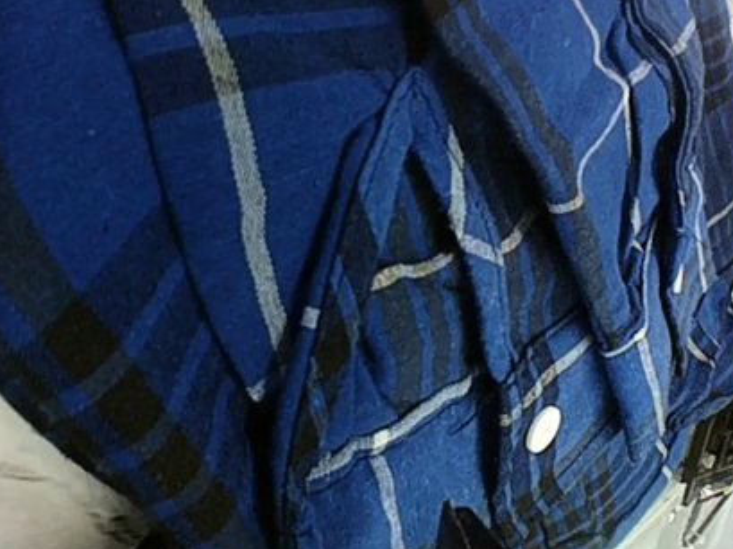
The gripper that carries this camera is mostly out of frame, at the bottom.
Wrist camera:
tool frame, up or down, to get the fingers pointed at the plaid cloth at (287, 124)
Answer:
Up.
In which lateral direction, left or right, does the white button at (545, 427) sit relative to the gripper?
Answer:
Right.
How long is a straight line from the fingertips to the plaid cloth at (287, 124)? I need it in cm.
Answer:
6.8 cm.
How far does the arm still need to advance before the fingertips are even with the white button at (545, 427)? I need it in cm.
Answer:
3.9 cm.
